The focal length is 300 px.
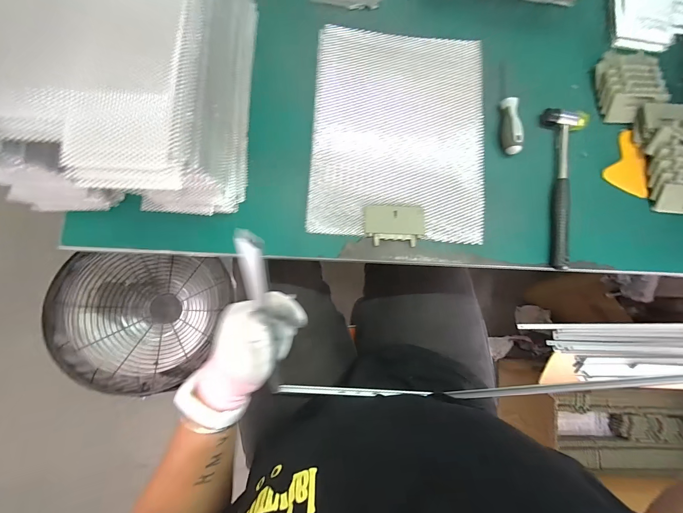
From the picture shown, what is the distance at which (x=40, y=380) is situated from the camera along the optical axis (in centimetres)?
136.0

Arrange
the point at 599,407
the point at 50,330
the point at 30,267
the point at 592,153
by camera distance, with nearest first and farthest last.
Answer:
the point at 592,153 < the point at 50,330 < the point at 599,407 < the point at 30,267

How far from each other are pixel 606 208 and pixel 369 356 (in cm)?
44.4

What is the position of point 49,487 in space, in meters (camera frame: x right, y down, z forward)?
(-1.419, 1.122, 1.457)

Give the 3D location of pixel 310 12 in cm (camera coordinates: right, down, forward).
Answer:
(-4.9, -38.3, 47.1)

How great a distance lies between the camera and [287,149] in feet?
1.794

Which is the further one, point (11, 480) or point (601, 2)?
point (11, 480)

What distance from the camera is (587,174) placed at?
46.5 cm

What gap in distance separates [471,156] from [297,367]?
1.359 feet

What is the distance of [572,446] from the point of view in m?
0.829

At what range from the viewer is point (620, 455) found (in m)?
0.761

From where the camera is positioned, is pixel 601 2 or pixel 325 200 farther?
pixel 601 2

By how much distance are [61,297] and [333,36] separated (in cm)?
78.8

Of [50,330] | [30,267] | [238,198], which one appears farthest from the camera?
[30,267]

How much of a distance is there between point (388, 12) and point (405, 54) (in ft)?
0.252

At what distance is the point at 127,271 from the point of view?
0.752 metres

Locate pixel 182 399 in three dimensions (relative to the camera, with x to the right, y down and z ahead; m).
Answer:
(-0.161, 0.145, 0.304)

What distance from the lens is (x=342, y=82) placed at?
1.478 ft

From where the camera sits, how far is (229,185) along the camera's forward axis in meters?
0.389

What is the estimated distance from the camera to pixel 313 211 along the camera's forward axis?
0.418 meters

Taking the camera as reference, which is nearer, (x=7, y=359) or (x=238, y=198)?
(x=238, y=198)

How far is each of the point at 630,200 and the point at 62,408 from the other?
7.289 ft

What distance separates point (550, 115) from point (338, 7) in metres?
0.367
